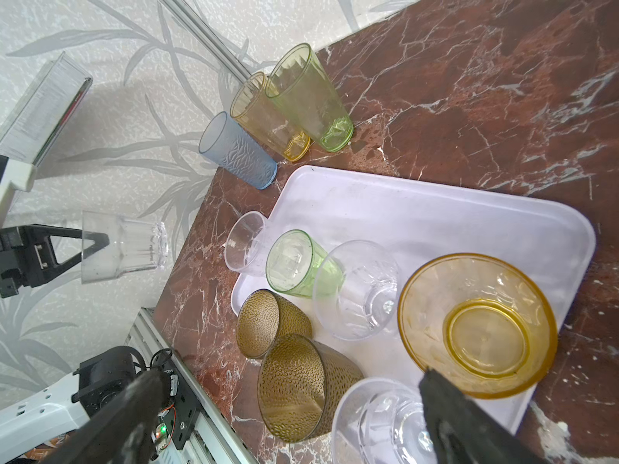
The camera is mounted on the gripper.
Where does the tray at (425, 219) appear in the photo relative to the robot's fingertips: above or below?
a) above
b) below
a)
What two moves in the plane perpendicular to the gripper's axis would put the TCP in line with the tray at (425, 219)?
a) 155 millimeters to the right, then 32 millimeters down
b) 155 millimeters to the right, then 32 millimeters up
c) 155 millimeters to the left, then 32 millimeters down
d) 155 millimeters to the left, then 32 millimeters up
a)
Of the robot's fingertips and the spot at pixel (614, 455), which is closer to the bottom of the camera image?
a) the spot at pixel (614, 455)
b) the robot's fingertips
a)
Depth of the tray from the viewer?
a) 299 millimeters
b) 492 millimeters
a)
